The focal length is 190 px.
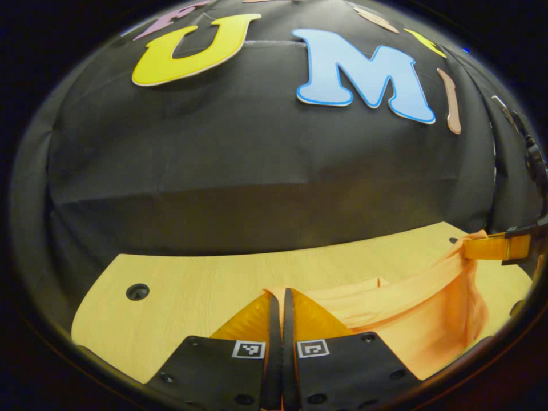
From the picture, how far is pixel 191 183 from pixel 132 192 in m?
0.161

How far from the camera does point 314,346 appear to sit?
2.26 inches

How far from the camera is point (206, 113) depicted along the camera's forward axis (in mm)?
313

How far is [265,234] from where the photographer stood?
15.64 inches

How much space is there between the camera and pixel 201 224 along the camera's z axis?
14.64 inches

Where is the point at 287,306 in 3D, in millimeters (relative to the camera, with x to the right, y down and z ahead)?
(9, 79, 107)

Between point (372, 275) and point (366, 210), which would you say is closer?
point (372, 275)

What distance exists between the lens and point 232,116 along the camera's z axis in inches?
12.67

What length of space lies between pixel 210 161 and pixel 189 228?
0.563 feet

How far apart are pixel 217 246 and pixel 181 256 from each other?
10.2cm

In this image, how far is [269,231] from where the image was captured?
15.58 inches

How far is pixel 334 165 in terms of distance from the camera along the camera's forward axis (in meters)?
0.368

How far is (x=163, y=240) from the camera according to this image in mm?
375

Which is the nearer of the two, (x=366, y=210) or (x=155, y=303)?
(x=155, y=303)

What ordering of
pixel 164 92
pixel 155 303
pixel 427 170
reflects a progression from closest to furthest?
pixel 155 303
pixel 164 92
pixel 427 170

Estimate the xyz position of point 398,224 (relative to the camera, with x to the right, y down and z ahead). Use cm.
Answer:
(37.3, 6.1, 45.3)

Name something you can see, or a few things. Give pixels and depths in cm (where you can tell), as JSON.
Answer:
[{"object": "orange polo shirt", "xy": [416, 320]}, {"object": "wooden table", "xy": [183, 297], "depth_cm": 26.1}]

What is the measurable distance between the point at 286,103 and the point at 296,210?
0.263 meters
